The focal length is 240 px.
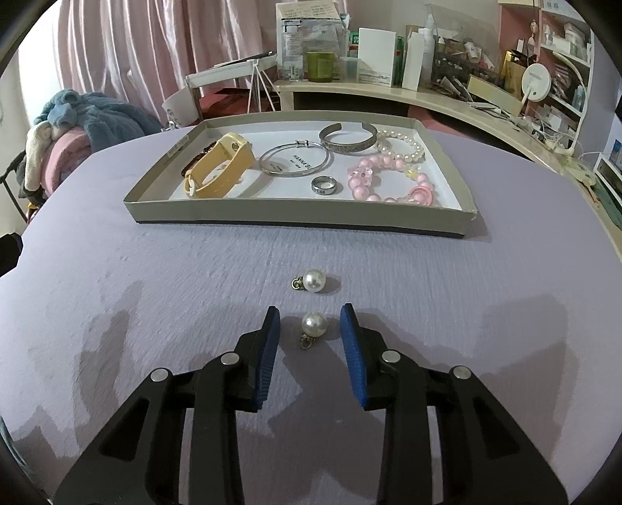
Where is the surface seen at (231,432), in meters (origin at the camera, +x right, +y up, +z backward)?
(-0.022, -0.050, -0.050)

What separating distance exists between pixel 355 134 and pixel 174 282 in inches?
10.15

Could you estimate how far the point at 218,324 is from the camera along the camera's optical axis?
0.128 meters

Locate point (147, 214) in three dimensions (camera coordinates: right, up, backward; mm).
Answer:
(-145, 34, -176)

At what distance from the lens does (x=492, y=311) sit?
0.122 meters

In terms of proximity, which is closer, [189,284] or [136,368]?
[136,368]

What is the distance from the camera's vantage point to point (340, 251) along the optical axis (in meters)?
0.158

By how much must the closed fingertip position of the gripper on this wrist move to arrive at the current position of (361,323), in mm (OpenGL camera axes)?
(27, -3, 4)

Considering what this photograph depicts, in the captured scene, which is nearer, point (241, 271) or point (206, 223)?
point (241, 271)

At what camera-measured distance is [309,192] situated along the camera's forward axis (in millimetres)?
198

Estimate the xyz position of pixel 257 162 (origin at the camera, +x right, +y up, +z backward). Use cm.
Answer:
(-5.6, 9.5, -23.7)

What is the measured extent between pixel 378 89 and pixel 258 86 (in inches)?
12.72

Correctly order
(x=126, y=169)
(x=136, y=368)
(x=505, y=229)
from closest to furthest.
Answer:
(x=136, y=368) < (x=505, y=229) < (x=126, y=169)

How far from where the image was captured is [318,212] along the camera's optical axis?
0.159 m

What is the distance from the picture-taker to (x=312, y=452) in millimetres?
83

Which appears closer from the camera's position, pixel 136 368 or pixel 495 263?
pixel 136 368

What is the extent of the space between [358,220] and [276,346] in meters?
0.098

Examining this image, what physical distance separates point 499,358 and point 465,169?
0.219m

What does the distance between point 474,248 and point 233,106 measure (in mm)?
736

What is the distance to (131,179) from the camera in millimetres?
251

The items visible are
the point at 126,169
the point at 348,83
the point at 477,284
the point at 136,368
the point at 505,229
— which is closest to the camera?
the point at 136,368

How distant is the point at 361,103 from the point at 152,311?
0.725m

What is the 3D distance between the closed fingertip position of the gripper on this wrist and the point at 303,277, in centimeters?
2.5

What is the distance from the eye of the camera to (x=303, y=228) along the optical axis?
0.566ft

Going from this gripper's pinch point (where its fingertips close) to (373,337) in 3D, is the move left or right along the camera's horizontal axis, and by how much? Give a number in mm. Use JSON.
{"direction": "right", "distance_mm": 26}

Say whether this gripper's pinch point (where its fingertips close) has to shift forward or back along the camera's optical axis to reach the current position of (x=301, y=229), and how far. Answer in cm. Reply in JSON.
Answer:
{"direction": "forward", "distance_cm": 4.3}

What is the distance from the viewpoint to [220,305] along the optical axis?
0.136m
